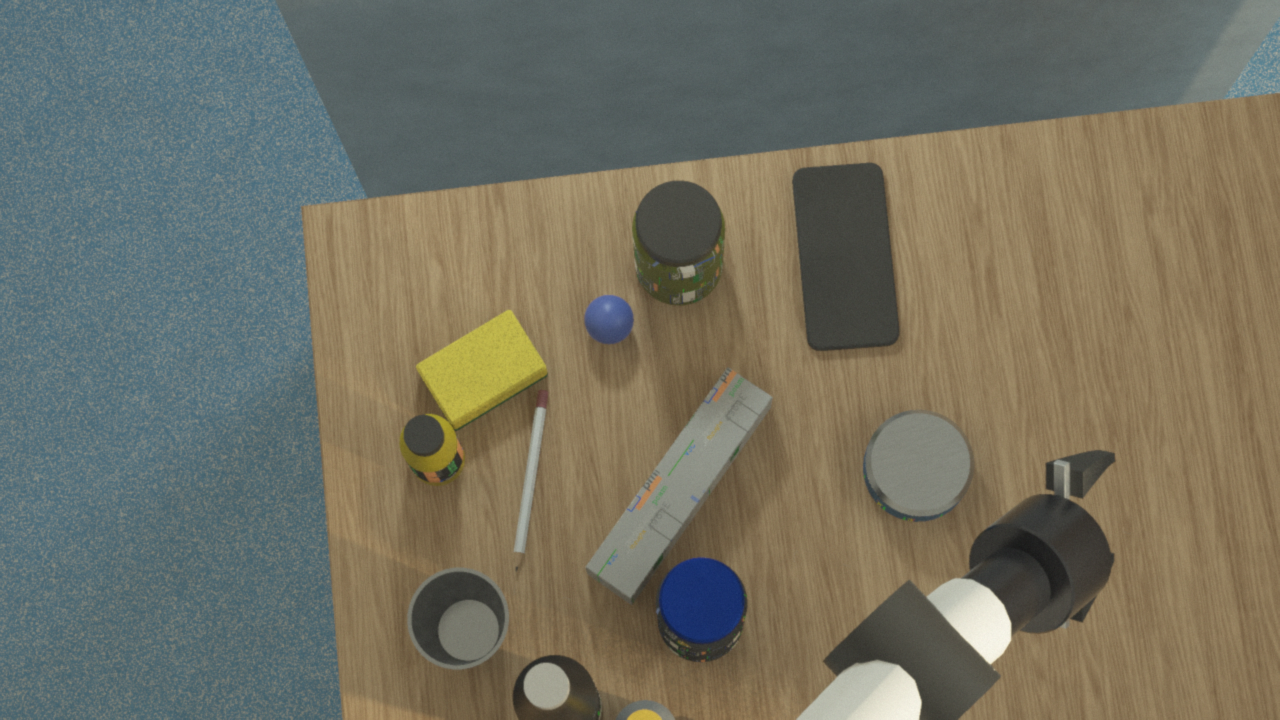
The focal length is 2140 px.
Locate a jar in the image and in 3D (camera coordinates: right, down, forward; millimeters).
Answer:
(701, 609), at (45, 182, 1558)

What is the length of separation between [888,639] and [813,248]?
52.9 cm

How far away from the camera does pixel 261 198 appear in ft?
8.93

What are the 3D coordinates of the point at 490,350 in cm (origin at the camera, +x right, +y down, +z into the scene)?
(-11.9, -0.8, 170.6)

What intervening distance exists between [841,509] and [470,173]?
77.8 cm

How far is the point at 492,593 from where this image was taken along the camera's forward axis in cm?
162.9

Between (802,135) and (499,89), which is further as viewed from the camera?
(802,135)

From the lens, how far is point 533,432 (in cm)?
171.2

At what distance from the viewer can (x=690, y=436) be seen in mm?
1675

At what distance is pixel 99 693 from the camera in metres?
2.58

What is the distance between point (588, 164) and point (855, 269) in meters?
0.66

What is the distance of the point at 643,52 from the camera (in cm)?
203.9

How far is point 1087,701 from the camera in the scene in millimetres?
1659

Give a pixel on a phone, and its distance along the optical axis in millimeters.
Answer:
(845, 257), 1739 millimeters

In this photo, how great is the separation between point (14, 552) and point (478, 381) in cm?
113.9

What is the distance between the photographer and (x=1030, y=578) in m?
1.37

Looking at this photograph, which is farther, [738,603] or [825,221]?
[825,221]

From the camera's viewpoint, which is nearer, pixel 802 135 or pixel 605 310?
pixel 605 310

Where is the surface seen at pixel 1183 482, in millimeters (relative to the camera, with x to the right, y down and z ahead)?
(431, 97, 1698)
